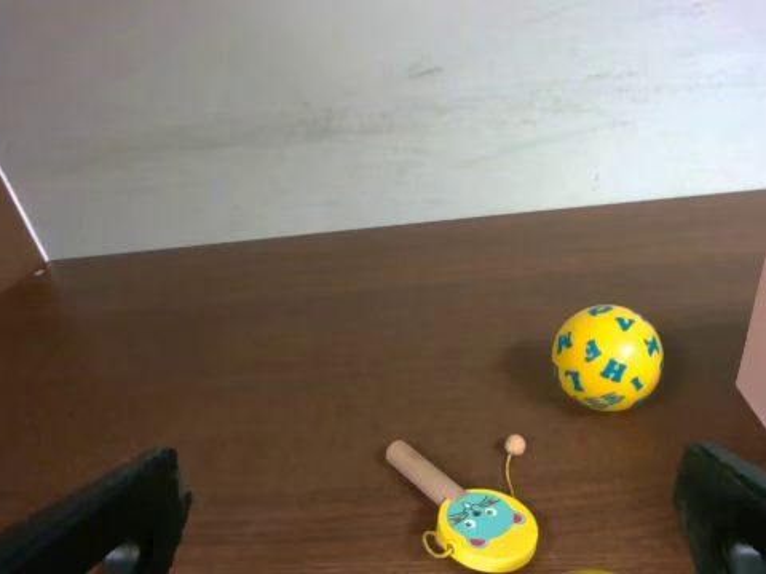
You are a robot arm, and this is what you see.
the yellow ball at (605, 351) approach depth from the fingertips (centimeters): 19
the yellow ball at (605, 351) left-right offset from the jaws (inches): right by 4
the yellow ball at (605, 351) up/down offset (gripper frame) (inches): down by 4
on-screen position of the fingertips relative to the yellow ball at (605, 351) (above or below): below
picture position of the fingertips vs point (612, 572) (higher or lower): higher
